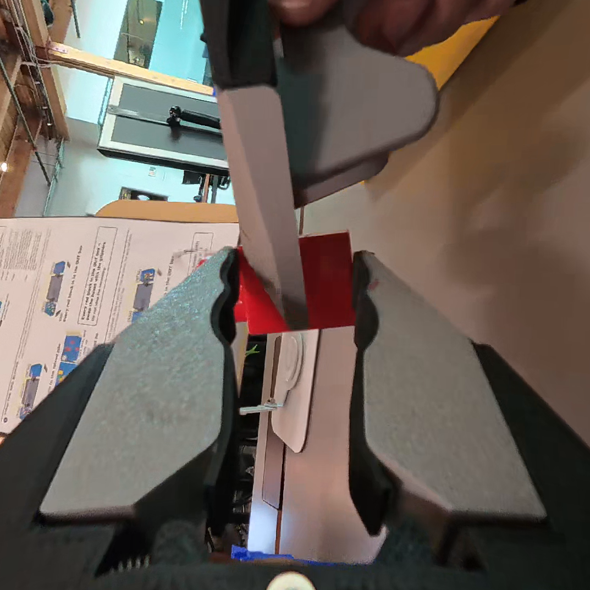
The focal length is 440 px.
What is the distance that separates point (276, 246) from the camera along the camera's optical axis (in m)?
0.119

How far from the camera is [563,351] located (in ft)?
0.709

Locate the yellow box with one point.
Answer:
(455, 47)

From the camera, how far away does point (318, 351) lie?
55.1 centimetres

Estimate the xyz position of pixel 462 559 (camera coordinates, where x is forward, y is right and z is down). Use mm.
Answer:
(62, 24, 37)

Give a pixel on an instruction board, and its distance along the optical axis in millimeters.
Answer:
[89,309], 551 millimeters

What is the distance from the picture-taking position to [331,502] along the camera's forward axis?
44.3 cm

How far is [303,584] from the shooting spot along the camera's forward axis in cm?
5.2

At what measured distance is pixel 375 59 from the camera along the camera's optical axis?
120mm

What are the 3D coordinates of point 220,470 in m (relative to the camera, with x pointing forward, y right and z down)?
(0.071, -0.012, 0.028)

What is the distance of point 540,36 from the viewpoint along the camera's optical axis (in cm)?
26.6

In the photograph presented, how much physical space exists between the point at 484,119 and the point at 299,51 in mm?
233

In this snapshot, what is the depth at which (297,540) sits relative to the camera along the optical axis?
1.693ft

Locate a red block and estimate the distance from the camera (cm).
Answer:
(326, 281), 14.6 cm
